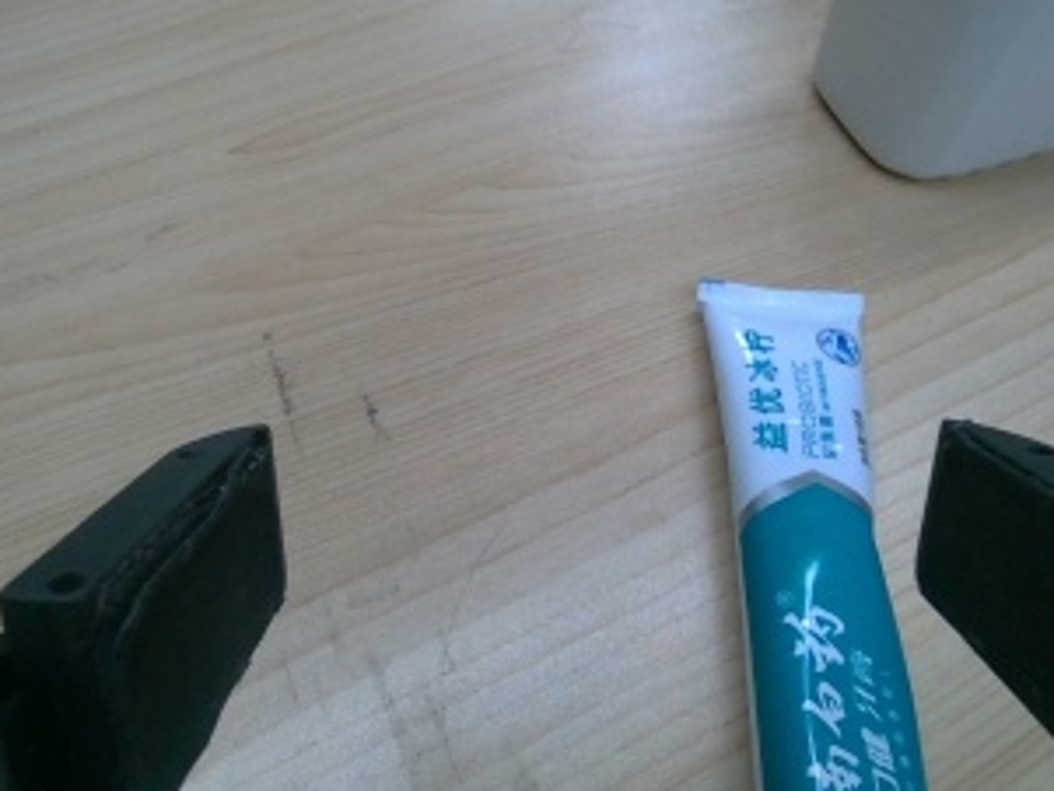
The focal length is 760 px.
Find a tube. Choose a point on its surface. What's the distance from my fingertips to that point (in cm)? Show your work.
Where the fingertips would meet: at (587, 467), depth ~ 11.4 cm
Tube: at (838, 761), depth ~ 14.1 cm
Forward = object depth - fingertip depth = 14.1 - 11.4 = 2.7 cm
Right of the fingertips ~ 5.0 cm
Down from the fingertips ~ 5.7 cm
Total distance = sqrt(forward**2 + right**2 + down**2) = sqrt(2.7**2 + 5.0**2 + 5.7**2) = 8.0 cm
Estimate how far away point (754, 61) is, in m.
0.274
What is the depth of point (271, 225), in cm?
24.1
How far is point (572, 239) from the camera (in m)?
0.235
